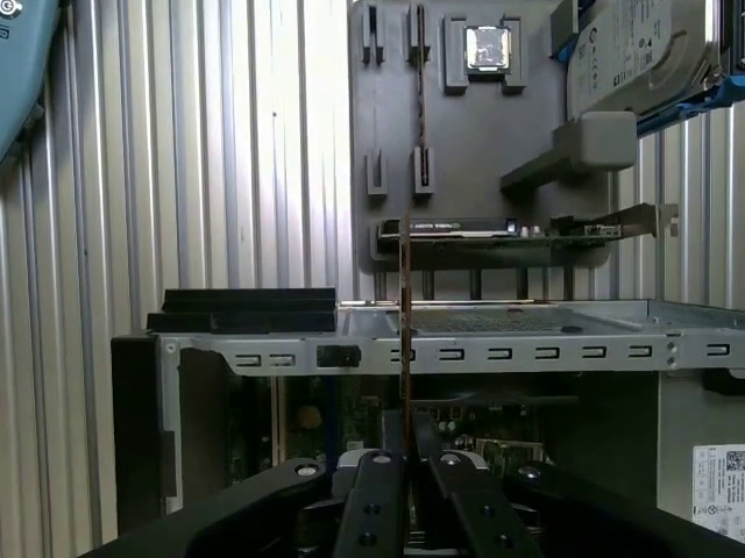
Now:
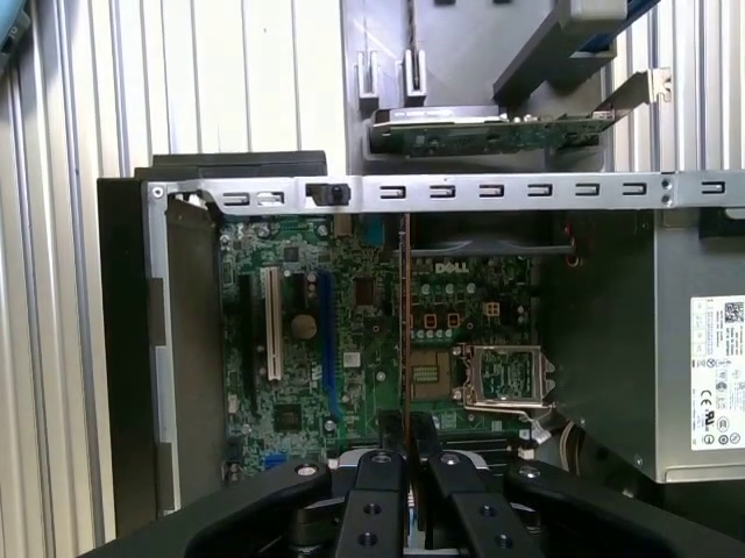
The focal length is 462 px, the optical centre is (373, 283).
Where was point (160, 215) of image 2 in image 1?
[172, 370]
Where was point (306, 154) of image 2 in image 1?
[316, 292]
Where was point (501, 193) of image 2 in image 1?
[509, 356]
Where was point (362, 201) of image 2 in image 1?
[372, 363]
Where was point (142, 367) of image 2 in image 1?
[152, 518]
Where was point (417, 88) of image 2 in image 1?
[425, 185]
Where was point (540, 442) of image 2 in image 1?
hidden
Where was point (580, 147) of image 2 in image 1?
[586, 247]
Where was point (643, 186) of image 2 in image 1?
[648, 349]
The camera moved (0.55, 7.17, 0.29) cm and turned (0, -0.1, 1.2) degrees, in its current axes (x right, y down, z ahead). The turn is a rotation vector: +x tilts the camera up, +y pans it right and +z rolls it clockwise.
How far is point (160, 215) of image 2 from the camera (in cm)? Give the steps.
In image 1: (172, 370)
Lens distortion: small
With the camera's turn undone = (172, 370) rotated by (0, 0.1, -1.2) degrees = (175, 374)
Disparity in y = 374 − 215 = 159 px
Pixels from centre = 374 − 283 = 91 px
Depth = (focal length × move down − pixels from centre × move ahead) / disparity = (462 × 7.17 − 91 × 0.29) / 159 = (3312.54 − 26.39) / 159 = 3286.15 / 159 = 20.7 cm
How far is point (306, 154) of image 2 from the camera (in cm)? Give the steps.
In image 1: (316, 292)
Lens distortion: small
With the camera's turn undone = (316, 292) rotated by (0, 0.1, -1.2) degrees = (317, 293)
Disparity in y = 293 − 154 = 139 px
Pixels from centre = 293 − 283 = 10 px
Depth = (focal length × move down − pixels from centre × move ahead) / disparity = (462 × 7.17 − 10 × 0.29) / 139 = (3312.54 − 2.9) / 139 = 3309.64 / 139 = 23.8 cm
